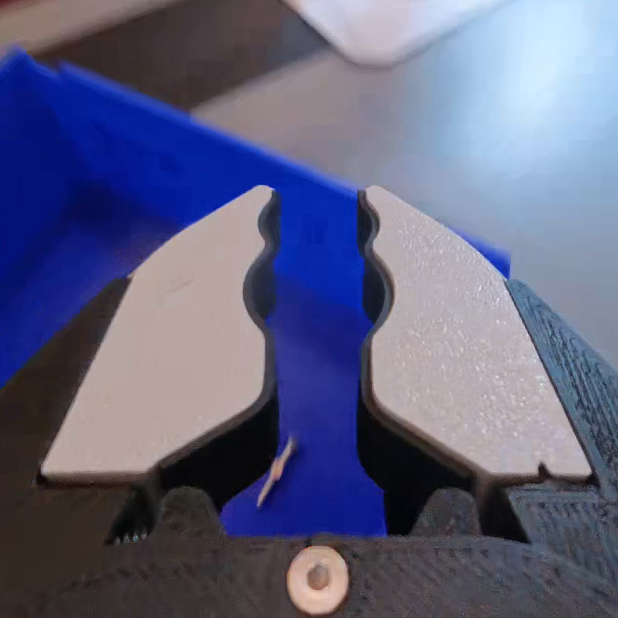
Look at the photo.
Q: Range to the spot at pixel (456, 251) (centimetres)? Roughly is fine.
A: 10 centimetres
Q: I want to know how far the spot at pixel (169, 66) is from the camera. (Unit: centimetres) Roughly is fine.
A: 39 centimetres
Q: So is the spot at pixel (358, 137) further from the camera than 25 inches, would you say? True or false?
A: false
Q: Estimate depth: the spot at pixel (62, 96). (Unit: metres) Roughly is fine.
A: 0.28 metres
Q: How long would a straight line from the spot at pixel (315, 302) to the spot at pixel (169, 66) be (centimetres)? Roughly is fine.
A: 23 centimetres
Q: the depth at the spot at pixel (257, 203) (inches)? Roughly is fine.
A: 5 inches
